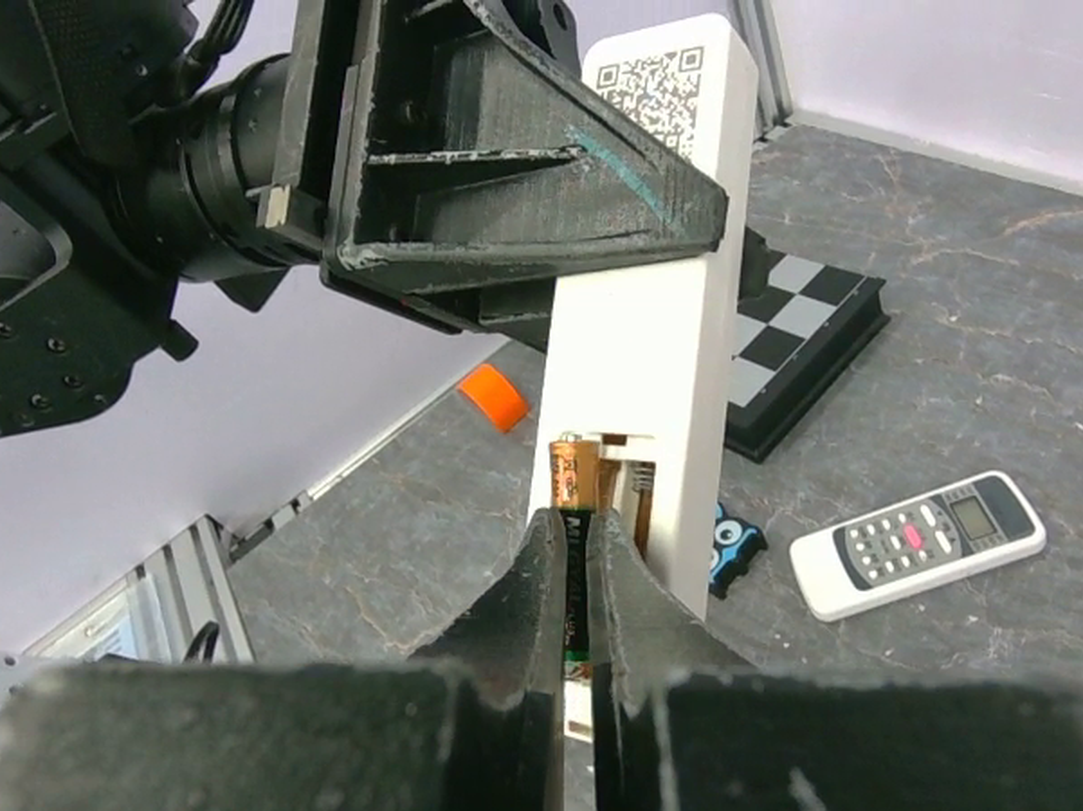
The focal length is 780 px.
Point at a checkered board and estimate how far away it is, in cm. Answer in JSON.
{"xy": [813, 319], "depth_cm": 55.2}
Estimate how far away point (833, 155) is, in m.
0.734
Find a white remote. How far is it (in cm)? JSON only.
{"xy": [961, 530], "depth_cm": 43.5}
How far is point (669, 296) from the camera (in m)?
0.154
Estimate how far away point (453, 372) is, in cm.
79.9
